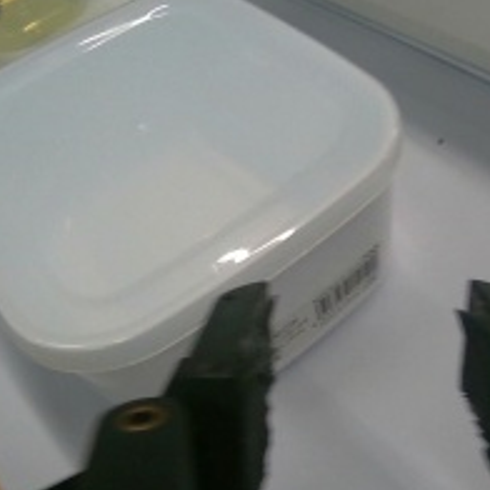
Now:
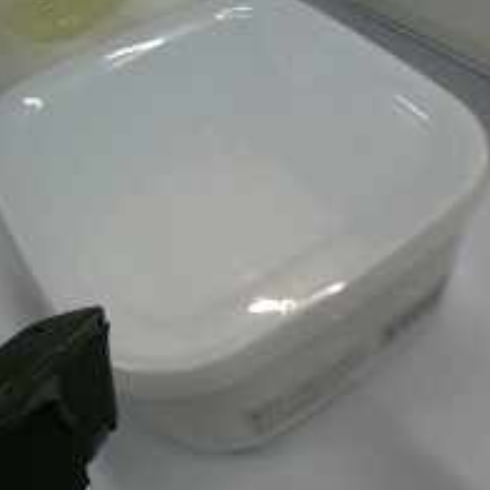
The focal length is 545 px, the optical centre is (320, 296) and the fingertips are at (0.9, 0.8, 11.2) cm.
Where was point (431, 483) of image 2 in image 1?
[365, 452]
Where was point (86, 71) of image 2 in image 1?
[23, 77]
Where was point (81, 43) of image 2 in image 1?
[28, 50]
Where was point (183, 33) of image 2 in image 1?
[116, 33]
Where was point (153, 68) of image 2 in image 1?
[91, 68]
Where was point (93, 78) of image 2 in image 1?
[31, 83]
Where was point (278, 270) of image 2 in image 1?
[213, 238]
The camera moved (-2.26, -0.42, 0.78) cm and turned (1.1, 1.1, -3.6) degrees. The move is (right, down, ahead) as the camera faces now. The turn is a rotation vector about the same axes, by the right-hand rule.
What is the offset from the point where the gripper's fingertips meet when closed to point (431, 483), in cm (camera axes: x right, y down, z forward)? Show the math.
In image 1: (365, 452)
Lens distortion: small
Without the rotation = (365, 452) rotated by (-1.1, -1.1, 3.6) degrees = (344, 465)
Disparity in x = 344 - 431 = -87 px
Pixels from centre = 344 - 320 = 24 px
Depth = (focal length * move right - pixels from centre * move ahead) / disparity = (545 * (-2.26) - 24 * 0.78) / (-87) = (-1231.7 - 18.72) / (-87) = -1250.42 / (-87) = 14.4 cm
Right of the camera = (x - centre x) * depth / focal length = (431 - 320) * 14.4 / 545 = 2.9 cm
Down from the camera = (y - centre y) * depth / focal length = (483 - 296) * 14.4 / 545 = 4.9 cm
Offset = (right, down, depth) - fingertips = (2.9, 4.9, 14.4) - (0.9, 0.8, 11.2) = (2.0, 4.1, 3.2) cm
Is that point where the fingertips would close? no
